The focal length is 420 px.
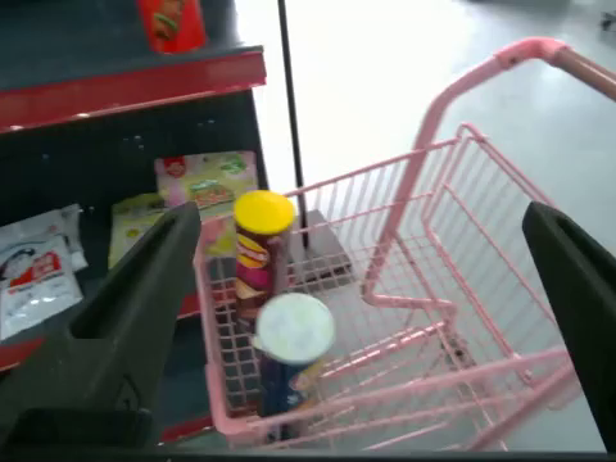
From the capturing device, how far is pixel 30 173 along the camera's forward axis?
32.86 inches

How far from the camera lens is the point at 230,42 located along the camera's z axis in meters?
0.49

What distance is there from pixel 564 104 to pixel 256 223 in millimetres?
2151

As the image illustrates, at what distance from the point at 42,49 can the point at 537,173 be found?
68.67 inches

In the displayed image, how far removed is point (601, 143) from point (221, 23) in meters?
1.93

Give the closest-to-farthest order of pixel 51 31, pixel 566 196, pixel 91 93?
pixel 91 93, pixel 51 31, pixel 566 196

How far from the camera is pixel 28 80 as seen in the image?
460mm

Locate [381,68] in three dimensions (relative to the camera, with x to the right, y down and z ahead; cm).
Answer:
(39.5, -87.2, 225.2)

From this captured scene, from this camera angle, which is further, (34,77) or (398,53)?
(398,53)

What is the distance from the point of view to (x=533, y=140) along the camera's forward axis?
6.123 ft

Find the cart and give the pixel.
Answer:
[457,257]

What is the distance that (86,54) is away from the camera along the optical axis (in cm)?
49.6

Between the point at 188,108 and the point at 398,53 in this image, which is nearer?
the point at 188,108

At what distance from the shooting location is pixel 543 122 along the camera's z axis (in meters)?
1.95

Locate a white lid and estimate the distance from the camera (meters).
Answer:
(290,347), 0.349 meters

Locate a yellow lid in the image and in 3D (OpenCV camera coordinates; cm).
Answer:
(263, 212), at (-4.9, -2.0, 46.3)

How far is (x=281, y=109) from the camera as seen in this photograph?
188.2cm

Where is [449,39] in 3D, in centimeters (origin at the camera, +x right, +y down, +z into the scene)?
(86.9, -117.9, 255.1)

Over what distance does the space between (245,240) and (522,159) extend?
168.6 cm

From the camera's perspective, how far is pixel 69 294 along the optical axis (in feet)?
2.46
